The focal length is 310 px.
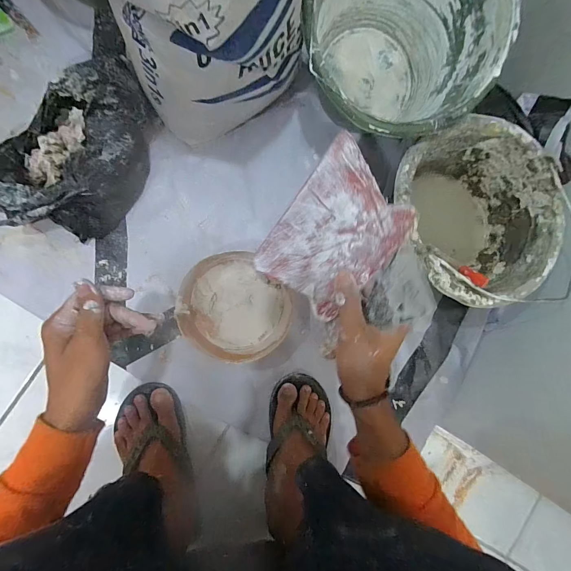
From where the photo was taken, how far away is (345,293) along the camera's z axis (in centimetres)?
29.7

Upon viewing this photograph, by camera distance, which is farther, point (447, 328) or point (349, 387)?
point (447, 328)

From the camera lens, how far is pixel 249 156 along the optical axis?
1.691 ft

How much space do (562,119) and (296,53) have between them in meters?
0.43

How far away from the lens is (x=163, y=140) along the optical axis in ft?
1.62

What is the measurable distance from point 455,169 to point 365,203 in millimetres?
307

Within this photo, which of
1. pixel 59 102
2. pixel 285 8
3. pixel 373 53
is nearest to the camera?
pixel 285 8

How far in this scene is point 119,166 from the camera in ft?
1.50

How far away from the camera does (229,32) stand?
0.26m

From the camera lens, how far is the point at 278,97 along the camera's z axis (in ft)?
1.68

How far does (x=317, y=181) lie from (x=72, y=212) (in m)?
0.35

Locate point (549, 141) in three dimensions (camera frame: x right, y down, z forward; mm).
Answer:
(410, -223, 487)

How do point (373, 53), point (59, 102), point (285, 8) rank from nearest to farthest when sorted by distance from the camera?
point (285, 8), point (59, 102), point (373, 53)

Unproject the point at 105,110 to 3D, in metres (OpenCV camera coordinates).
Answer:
(-0.250, -0.243, 0.436)

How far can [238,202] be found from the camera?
524 mm

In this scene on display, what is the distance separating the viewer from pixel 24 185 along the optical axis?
424 millimetres

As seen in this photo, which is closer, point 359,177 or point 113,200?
point 359,177

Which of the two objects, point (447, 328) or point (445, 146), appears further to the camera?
point (447, 328)

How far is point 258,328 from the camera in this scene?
528 millimetres

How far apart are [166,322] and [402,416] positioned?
1.435 feet

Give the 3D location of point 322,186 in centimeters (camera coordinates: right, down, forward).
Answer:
(3.8, -10.1, 32.0)

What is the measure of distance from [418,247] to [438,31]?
0.32 meters

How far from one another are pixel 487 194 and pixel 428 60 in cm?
22.7
